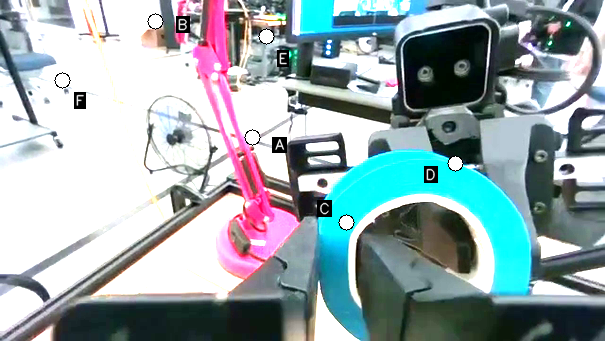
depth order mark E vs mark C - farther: mark E
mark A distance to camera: 301 cm
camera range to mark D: 9 cm
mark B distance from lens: 528 cm
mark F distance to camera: 411 cm
